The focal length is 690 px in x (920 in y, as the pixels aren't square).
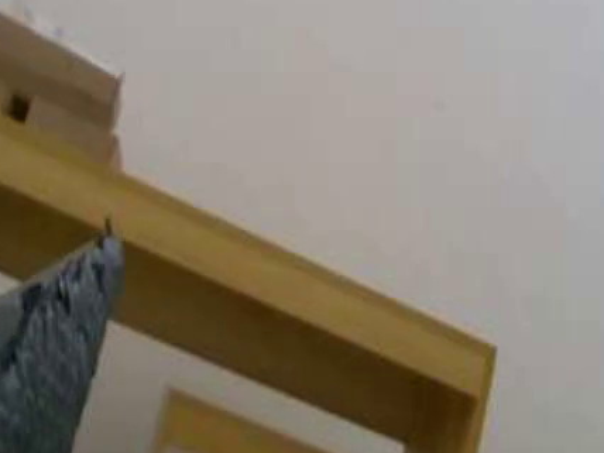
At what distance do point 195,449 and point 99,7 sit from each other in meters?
1.097

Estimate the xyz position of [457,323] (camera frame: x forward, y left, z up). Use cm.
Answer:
(228.2, -53.0, -24.7)

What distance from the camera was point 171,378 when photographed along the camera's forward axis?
2.050 meters

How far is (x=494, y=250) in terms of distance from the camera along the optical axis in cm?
234.4

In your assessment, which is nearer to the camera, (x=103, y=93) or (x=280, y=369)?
(x=103, y=93)

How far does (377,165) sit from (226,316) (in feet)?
2.404

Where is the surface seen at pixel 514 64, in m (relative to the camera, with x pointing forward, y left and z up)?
(2.434, -0.765, 0.436)

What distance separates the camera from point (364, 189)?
225.6 cm

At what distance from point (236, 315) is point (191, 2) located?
2.689 feet

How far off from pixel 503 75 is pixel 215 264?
1380 mm

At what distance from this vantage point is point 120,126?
209.4 centimetres

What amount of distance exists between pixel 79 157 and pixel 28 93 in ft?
0.527

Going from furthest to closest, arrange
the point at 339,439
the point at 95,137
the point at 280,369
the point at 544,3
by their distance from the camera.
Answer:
the point at 544,3 > the point at 339,439 > the point at 280,369 > the point at 95,137

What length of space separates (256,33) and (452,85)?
0.691 metres

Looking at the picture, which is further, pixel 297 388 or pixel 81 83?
pixel 297 388

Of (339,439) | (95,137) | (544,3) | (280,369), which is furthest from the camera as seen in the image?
(544,3)

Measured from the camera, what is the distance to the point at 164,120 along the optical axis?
83.86 inches

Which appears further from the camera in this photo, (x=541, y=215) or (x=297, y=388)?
(x=541, y=215)

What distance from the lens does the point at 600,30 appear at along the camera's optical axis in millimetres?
2541

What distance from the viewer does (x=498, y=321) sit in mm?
2317

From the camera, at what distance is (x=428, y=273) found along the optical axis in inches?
89.73

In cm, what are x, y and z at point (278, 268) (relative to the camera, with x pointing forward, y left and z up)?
(151.9, 4.8, -7.1)

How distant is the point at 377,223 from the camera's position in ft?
7.396
